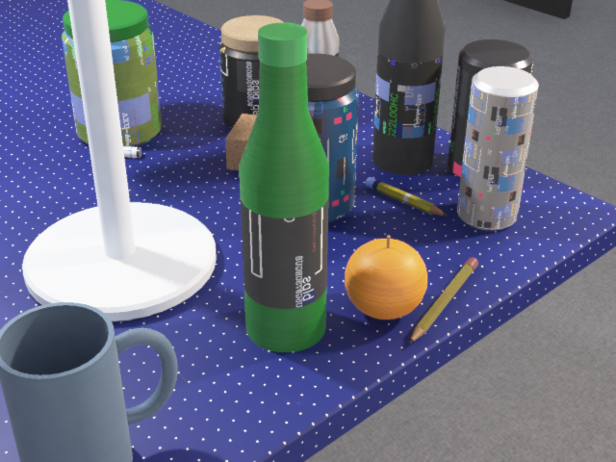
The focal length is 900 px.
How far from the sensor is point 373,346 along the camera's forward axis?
2.143ft

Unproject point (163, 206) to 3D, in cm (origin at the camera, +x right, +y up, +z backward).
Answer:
(-12.7, 2.2, -78.6)

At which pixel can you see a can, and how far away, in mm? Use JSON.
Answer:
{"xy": [496, 146], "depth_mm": 733}

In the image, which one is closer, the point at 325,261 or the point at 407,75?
the point at 325,261

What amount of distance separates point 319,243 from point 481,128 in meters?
0.203

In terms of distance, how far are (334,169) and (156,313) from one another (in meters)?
0.194

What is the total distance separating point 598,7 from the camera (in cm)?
326.1

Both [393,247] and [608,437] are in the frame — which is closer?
[393,247]

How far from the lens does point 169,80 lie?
104.4 centimetres

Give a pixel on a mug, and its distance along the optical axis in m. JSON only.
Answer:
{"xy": [77, 397], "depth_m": 0.489}

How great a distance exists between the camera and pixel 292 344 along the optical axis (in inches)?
25.35

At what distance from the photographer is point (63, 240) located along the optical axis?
2.434 feet

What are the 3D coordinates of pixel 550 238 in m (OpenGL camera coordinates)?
(0.209, -0.006, -0.773)

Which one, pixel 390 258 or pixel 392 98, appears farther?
pixel 392 98

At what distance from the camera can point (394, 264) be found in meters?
0.647

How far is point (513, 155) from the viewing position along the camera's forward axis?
0.738m

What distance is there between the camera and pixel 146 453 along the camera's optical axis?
567mm

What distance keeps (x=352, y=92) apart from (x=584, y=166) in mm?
1672

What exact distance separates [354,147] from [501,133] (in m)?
0.124
